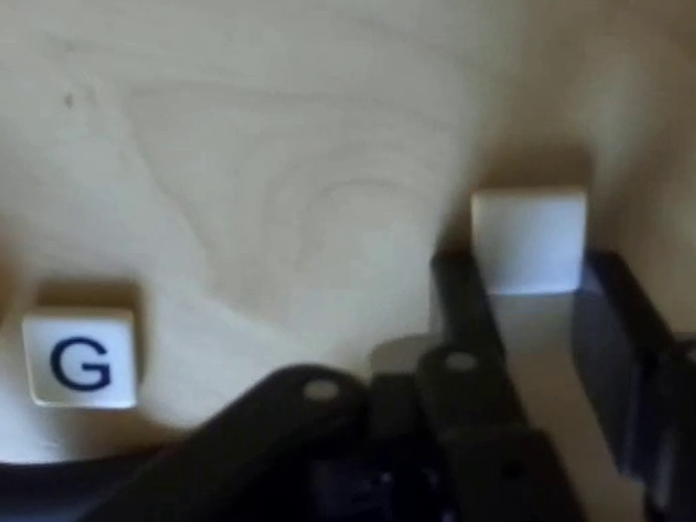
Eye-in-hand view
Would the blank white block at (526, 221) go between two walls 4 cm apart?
yes
